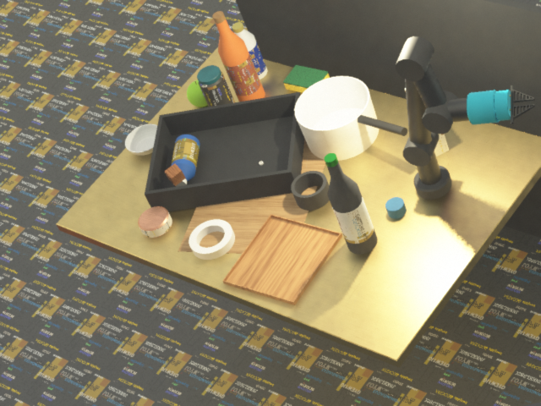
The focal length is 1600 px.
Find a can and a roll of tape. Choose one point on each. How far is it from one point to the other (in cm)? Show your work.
Can: at (155, 222), depth ≈ 413.2 cm
Roll of tape: at (308, 183), depth ≈ 408.9 cm
Difference across the image ≈ 40.8 cm
Depth difference = 413.2 - 408.9 = 4.3 cm
Straight-line distance = √(difference across the image² + depth difference²) = √(40.8² + 4.3²) = 41.0 cm
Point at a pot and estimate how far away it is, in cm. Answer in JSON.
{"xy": [340, 117], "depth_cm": 424.3}
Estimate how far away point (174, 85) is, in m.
5.542
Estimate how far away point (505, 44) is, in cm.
401.9
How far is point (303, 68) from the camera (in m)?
4.391
